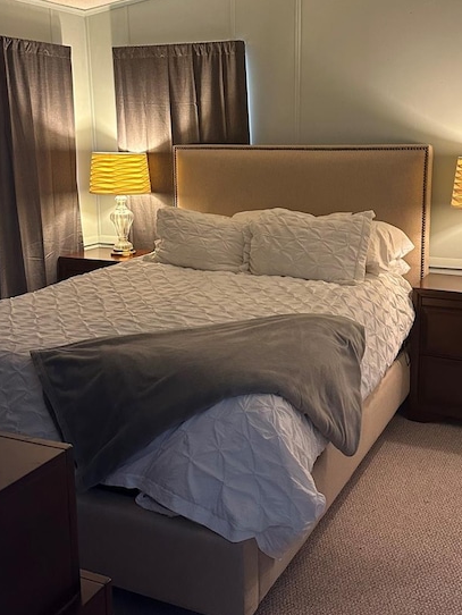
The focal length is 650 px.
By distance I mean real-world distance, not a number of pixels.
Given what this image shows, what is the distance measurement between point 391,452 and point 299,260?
1.04 metres

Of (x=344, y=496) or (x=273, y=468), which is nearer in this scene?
(x=273, y=468)

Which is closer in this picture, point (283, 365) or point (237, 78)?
point (283, 365)

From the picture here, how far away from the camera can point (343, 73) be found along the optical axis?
3816 mm

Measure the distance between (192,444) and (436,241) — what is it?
235 centimetres

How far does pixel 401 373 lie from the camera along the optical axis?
10.8ft

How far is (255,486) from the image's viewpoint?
6.17 ft

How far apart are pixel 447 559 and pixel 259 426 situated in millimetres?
992

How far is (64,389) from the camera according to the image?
215 cm

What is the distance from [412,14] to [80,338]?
2.61m

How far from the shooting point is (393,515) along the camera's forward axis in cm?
264

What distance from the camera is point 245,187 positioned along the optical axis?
13.4 feet

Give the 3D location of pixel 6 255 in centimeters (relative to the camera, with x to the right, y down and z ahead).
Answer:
(-139, -33, 412)

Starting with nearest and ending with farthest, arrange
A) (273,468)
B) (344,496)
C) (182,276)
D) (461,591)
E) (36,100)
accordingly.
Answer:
(273,468)
(461,591)
(344,496)
(182,276)
(36,100)

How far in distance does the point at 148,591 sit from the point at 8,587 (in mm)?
1204

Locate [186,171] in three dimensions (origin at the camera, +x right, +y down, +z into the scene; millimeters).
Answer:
(-294, -903, 4301)

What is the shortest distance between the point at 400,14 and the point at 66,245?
2.63m

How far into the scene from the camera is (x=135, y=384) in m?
2.08

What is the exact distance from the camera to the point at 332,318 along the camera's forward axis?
103 inches

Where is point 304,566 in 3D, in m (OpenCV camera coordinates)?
(0.26, 0.89, 2.36)

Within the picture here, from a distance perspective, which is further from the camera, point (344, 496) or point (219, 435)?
point (344, 496)

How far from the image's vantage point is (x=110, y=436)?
6.67 ft

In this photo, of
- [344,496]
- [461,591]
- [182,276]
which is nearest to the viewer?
[461,591]
